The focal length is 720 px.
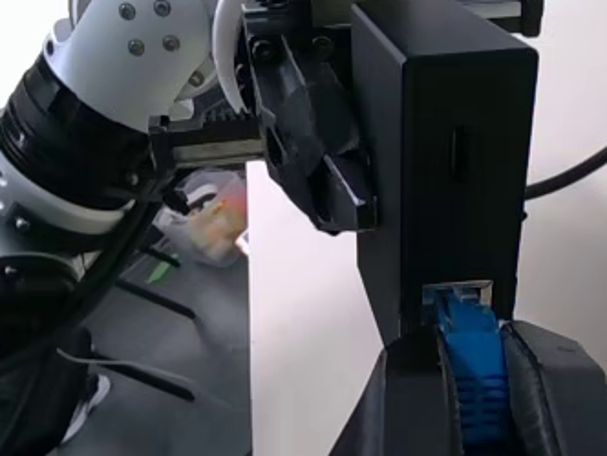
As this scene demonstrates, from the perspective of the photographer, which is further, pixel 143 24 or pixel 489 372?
pixel 143 24

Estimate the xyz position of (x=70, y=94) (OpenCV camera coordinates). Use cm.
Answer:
(-7.5, -4.3, 25.1)

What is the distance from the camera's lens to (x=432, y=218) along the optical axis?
10.8 centimetres

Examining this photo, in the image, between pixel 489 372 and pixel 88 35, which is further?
pixel 88 35

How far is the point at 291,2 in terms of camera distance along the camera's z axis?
0.178 meters

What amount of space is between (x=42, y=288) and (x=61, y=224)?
26 mm

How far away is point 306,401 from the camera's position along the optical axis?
1.122 feet

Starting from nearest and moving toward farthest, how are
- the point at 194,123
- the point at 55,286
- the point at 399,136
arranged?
1. the point at 399,136
2. the point at 194,123
3. the point at 55,286

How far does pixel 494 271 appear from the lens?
0.112 meters

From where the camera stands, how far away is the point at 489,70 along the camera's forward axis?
0.320ft

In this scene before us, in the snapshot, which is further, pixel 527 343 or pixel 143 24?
pixel 143 24

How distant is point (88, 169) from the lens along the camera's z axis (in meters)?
0.262

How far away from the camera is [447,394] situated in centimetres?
7.2

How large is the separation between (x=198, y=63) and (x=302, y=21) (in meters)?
0.078

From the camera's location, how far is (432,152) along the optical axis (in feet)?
0.340

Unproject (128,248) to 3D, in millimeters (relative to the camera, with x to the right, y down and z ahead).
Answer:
(-68, 8, 296)

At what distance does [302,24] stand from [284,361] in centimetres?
24.0

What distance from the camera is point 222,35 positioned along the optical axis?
0.201 meters

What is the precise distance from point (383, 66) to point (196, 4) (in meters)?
0.140

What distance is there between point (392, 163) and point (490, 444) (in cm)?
4.6

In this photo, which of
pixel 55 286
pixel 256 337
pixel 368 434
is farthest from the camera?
pixel 256 337

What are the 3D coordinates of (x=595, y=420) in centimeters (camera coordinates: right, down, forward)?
(2.8, 1.8, 6.5)

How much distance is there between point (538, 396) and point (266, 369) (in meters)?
0.327
